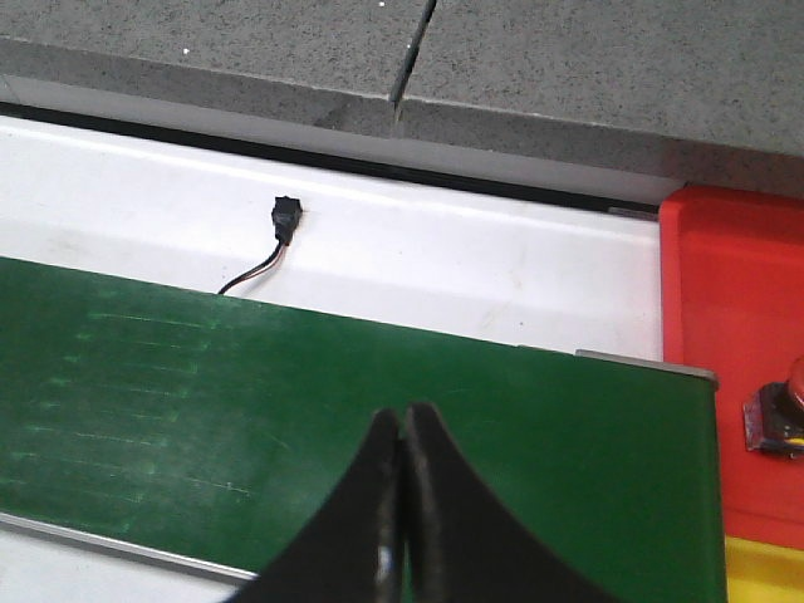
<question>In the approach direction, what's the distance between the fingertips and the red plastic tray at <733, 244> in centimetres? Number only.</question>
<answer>36.5</answer>
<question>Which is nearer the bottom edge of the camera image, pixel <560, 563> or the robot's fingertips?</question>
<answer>pixel <560, 563></answer>
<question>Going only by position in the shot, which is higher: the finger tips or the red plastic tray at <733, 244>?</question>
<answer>the red plastic tray at <733, 244></answer>
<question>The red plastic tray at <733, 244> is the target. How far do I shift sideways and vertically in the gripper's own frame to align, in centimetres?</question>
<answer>25.2 to the right, 6.7 down</answer>
